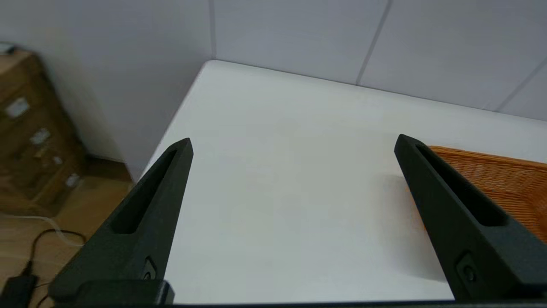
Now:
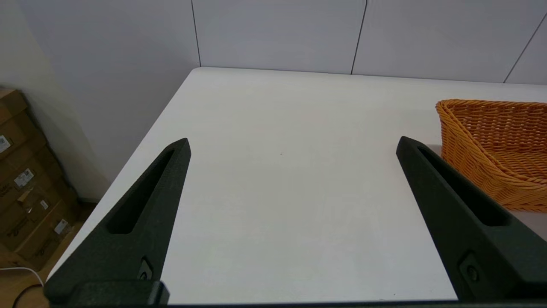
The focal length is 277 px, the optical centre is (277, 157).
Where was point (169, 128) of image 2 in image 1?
[182, 135]
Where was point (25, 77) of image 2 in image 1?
[41, 42]
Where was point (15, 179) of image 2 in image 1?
[32, 138]
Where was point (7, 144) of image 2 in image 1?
[26, 106]
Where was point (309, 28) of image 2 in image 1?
[323, 39]
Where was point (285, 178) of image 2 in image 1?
[280, 199]
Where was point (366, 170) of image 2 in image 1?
[351, 197]
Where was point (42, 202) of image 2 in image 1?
[55, 158]
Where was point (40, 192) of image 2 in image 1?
[54, 149]
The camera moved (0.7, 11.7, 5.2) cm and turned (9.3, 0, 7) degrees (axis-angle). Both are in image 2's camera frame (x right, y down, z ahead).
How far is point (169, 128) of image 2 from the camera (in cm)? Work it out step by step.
Match in image 1: (182, 135)
Lens distortion: small
Corrected for the turn = (182, 135) rotated by (-9.3, 0, -7) degrees = (182, 192)
Shift in y = 192 - 128 = 64 px
Pixels from centre = 192 - 157 = 35 px
Depth = (focal length · move down - pixels from centre · move ahead) / shift = (277 · 11.7 - 35 · 5.2) / 64 = (3240.9 - 182) / 64 = 3058.9 / 64 = 47.8 cm
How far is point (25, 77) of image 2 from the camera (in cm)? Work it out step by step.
Match in image 1: (41, 42)
Lens distortion: small
Corrected for the turn = (41, 42) rotated by (-9.3, 0, -7) degrees = (42, 119)
Shift in y = 119 - 77 = 42 px
Pixels from centre = 119 - 157 = -38 px
Depth = (focal length · move down - pixels from centre · move ahead) / shift = (277 · 11.7 - (-38) · 5.2) / 42 = (3240.9 - (-197.6)) / 42 = 3438.5 / 42 = 81.9 cm
